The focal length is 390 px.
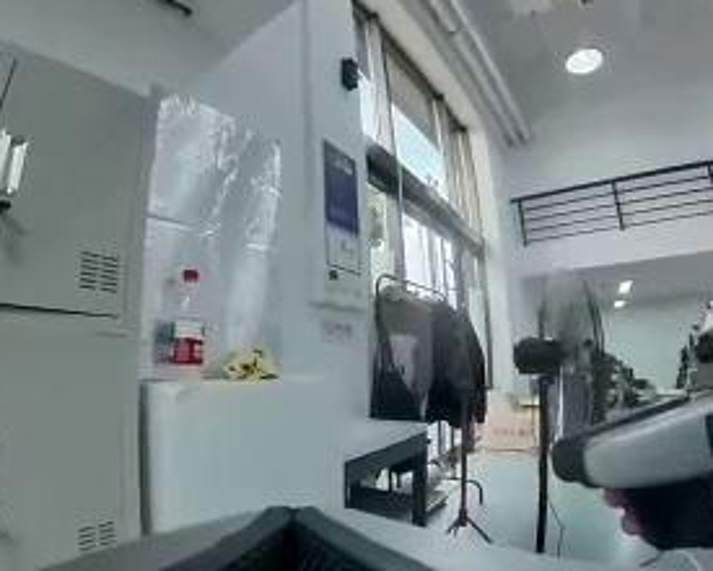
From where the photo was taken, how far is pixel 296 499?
806mm

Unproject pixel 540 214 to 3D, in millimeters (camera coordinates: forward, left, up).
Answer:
(6350, -3041, 1188)

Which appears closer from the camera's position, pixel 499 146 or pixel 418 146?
pixel 418 146

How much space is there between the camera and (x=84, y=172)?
559 millimetres

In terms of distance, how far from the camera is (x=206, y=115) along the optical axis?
35.82 inches

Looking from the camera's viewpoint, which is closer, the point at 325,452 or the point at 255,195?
the point at 325,452

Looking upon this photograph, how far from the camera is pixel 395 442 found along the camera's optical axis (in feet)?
4.47

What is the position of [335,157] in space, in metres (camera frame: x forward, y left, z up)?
(2.099, 0.101, 0.699)

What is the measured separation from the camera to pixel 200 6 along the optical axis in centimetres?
133.5

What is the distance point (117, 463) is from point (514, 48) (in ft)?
22.15

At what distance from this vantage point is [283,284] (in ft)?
5.32

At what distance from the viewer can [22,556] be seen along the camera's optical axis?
0.36 m

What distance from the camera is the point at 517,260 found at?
6.39m

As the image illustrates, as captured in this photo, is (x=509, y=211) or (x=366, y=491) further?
(x=509, y=211)

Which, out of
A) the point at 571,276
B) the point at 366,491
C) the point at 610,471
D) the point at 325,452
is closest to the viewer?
the point at 610,471

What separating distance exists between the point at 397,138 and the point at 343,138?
1646 millimetres

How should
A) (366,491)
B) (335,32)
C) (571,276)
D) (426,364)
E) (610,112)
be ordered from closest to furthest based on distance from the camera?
1. (571,276)
2. (366,491)
3. (426,364)
4. (335,32)
5. (610,112)

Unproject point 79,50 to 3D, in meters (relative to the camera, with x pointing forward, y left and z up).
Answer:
(0.972, 0.849, 0.783)

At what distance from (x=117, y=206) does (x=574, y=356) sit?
5.331 feet

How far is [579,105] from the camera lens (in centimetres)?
597.6

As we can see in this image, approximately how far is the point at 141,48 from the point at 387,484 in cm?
229.2

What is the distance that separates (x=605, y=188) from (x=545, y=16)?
265.1cm

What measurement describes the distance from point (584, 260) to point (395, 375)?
515.7 cm
